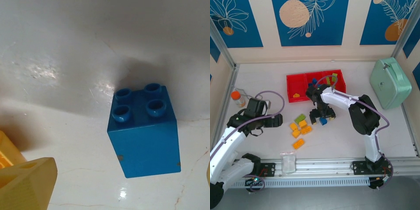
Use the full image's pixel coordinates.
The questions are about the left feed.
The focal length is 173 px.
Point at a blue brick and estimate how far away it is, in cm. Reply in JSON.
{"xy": [144, 131], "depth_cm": 8.0}
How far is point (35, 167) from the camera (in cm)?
7.8
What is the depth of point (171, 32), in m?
0.082
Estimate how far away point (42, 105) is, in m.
0.107
